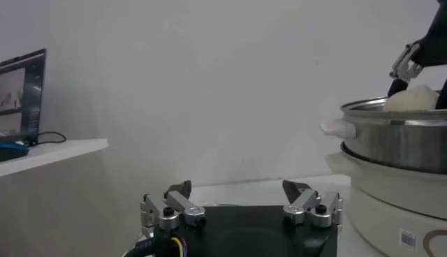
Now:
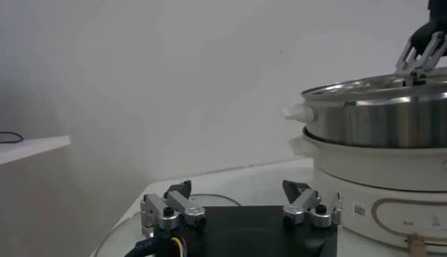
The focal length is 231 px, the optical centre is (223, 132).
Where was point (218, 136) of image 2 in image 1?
[248, 146]
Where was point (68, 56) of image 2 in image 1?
[109, 64]
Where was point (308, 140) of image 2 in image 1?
[347, 157]
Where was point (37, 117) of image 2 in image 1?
[79, 120]
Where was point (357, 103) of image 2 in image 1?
[406, 122]
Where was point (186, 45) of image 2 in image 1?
[220, 55]
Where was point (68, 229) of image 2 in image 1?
[99, 227]
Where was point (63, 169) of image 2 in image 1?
[98, 169]
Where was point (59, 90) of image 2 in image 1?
[100, 95]
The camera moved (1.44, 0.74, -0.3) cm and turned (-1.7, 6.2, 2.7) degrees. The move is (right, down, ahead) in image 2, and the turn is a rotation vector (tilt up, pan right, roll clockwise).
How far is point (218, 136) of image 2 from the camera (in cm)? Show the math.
In image 1: (248, 146)
Lens distortion: small
Without the rotation = (248, 146) rotated by (1.7, -6.2, -2.7) degrees = (223, 138)
Disparity in x = 223 - 218 = 5 px, too small to triangulate
Depth ≈ 70.9 cm
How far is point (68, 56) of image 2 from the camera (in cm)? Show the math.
In image 1: (109, 64)
Lens distortion: small
Without the rotation = (109, 64) rotated by (1.7, -6.2, -2.7) degrees = (71, 58)
Disparity in x = 71 - 68 = 3 px, too small to triangulate
Depth ≈ 66.8 cm
